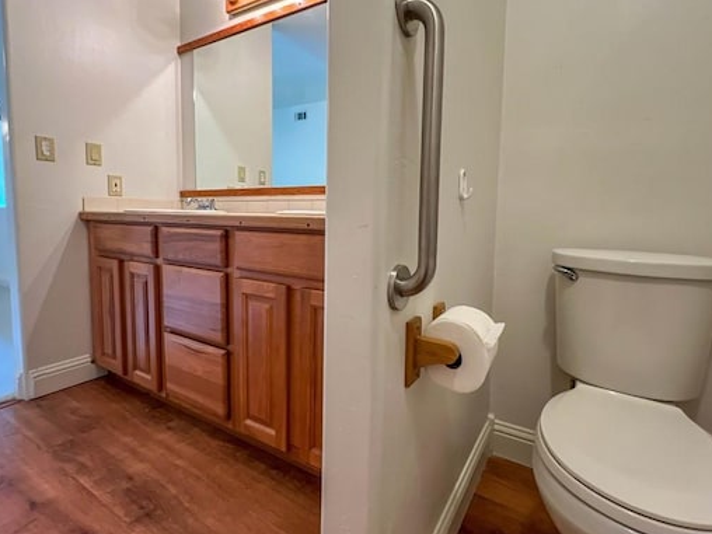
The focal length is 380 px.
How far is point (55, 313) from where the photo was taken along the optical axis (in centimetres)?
183

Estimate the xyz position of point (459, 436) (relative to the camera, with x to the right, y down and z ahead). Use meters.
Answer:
(0.30, 0.49, 1.12)

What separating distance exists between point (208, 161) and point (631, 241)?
2001mm

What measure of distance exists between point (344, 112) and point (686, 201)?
105cm

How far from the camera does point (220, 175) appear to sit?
2067 millimetres

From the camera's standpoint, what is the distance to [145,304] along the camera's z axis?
5.32 feet

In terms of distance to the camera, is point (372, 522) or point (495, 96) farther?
point (495, 96)

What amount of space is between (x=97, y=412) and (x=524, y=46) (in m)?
2.17

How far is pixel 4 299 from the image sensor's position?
361 cm

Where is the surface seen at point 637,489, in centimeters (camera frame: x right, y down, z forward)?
(49, 39, 66)

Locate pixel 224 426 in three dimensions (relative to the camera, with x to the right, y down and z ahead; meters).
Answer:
(-0.48, 0.59, 1.46)

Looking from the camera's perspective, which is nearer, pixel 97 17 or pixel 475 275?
pixel 475 275

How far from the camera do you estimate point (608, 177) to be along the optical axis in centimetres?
111

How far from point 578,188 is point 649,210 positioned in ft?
0.66

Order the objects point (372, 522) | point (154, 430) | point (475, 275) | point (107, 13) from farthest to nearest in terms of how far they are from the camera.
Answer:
point (107, 13) → point (154, 430) → point (475, 275) → point (372, 522)

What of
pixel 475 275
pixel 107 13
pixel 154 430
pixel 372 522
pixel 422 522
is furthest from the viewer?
pixel 107 13

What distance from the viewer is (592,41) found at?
1080mm

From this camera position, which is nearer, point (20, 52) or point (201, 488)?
point (201, 488)

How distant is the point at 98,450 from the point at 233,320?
69 centimetres

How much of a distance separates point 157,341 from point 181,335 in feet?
0.59

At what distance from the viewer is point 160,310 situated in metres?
1.56

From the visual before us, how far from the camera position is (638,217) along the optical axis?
3.55 feet

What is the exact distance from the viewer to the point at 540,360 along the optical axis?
1.30 metres
